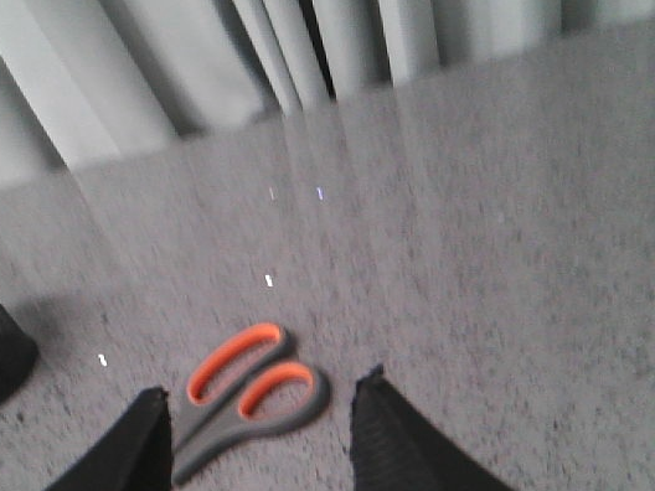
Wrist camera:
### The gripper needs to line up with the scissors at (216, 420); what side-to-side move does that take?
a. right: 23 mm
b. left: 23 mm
b

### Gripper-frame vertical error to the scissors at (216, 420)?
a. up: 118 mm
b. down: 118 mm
b

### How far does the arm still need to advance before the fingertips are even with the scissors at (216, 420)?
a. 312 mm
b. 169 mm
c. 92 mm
b

